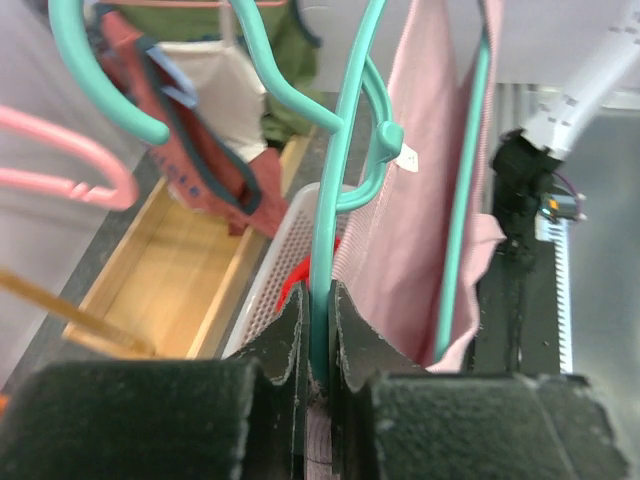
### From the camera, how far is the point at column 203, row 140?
It's about 0.468 m away.

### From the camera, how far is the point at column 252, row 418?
It's about 0.038 m away.

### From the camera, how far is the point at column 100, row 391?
It's about 0.033 m away.

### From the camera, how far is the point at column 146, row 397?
It's about 0.033 m away.

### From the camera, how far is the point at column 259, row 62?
It's about 0.123 m away.

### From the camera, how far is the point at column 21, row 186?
It's about 0.341 m away.

